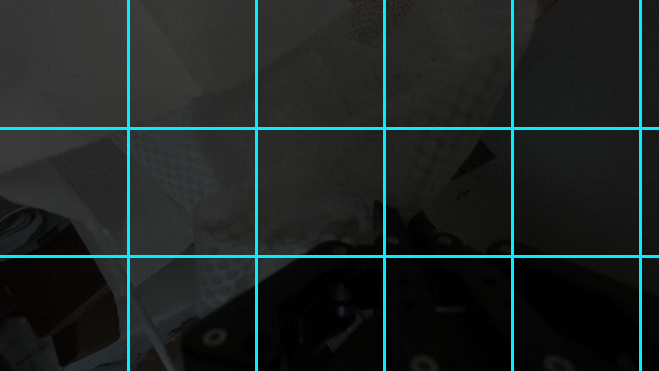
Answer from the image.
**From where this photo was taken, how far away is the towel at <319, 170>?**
0.17 meters.

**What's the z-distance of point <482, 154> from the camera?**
1.94 meters.

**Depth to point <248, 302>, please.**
0.10 meters.

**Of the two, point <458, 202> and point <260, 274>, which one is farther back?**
Point <458, 202>.

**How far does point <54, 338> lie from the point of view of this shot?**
1.80 meters.

